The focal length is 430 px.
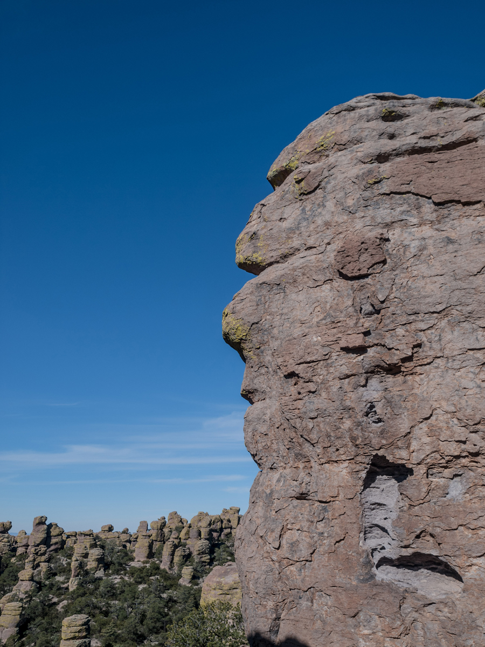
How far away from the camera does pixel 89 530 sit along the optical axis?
216 feet

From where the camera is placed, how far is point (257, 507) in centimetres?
768

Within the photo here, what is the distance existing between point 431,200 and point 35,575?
55043 mm

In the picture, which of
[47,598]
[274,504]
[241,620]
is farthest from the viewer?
[47,598]

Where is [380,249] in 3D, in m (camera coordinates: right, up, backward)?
(2.32, 1.24, -7.20)

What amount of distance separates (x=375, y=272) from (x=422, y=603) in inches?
194

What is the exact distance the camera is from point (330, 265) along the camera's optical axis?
768 cm

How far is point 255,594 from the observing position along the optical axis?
7082 mm

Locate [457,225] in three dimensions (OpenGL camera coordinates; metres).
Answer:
(3.43, 1.56, -6.86)

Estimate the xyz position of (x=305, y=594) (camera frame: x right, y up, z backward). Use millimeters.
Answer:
(992, -4253, -6734)

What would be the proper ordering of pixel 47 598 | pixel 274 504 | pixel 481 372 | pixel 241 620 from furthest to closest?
pixel 47 598
pixel 241 620
pixel 274 504
pixel 481 372

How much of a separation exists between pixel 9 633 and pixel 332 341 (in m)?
35.9

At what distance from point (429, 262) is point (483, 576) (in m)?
4.46

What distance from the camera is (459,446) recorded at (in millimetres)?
6035

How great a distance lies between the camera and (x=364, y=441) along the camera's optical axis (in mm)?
6719

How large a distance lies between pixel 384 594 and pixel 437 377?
128 inches

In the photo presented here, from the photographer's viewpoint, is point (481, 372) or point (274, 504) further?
point (274, 504)

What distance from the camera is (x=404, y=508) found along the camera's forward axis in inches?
252

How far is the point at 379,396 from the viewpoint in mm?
6793

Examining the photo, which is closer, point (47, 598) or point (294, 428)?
point (294, 428)

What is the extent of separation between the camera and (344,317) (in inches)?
287

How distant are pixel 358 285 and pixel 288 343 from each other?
159 centimetres

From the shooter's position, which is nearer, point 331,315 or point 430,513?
point 430,513
